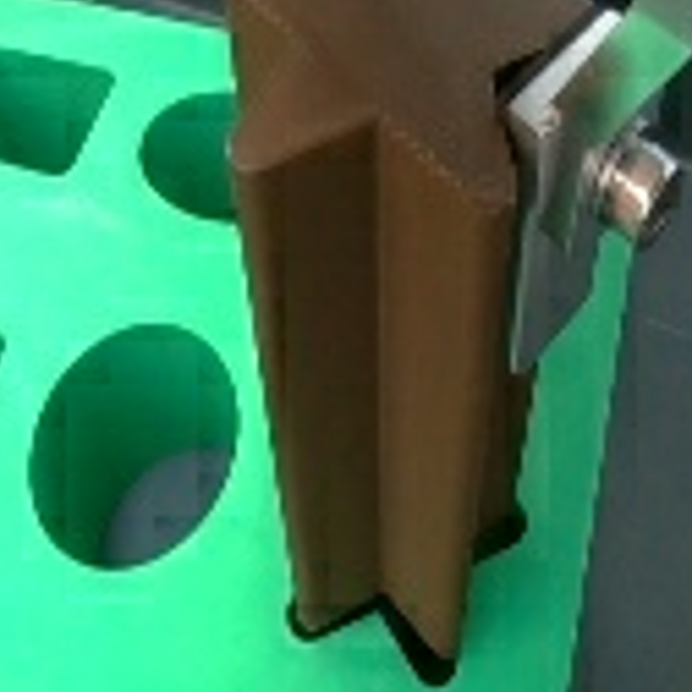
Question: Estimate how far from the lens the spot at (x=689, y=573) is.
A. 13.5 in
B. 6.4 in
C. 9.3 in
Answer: C

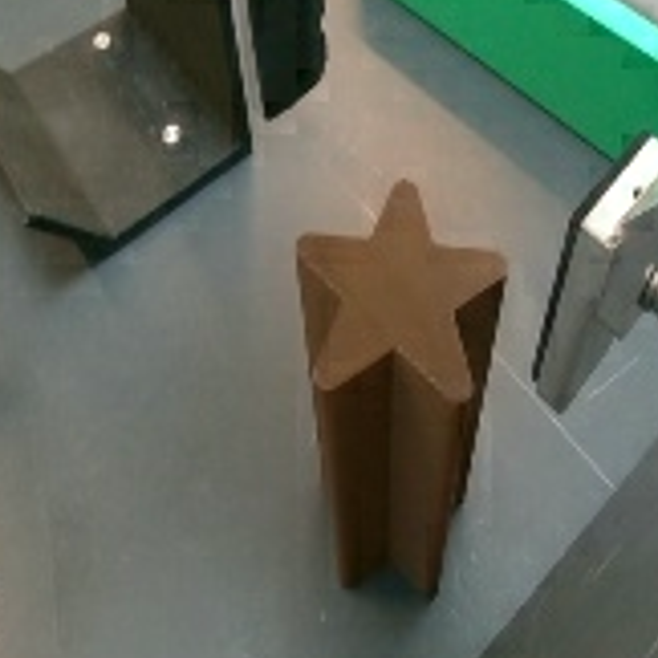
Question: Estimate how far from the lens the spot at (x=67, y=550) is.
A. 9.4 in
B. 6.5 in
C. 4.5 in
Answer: A

